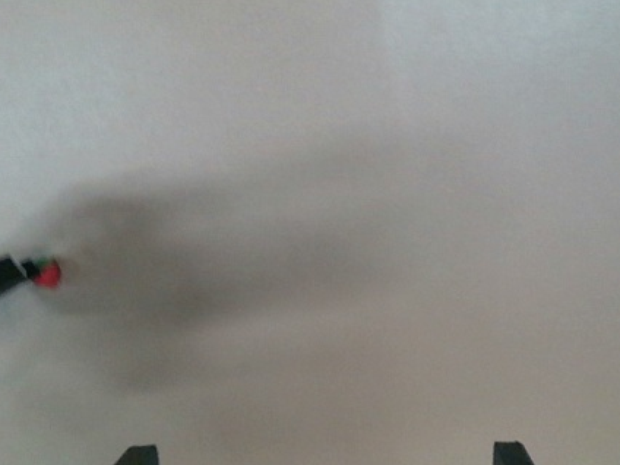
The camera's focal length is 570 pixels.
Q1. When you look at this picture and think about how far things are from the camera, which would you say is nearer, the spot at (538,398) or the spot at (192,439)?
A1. The spot at (538,398)

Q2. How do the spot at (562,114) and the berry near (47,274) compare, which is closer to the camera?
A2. The spot at (562,114)

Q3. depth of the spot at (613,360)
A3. Approximately 57.9 centimeters

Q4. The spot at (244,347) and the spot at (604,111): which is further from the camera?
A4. The spot at (244,347)

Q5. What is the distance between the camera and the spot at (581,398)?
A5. Approximately 60.0 centimeters

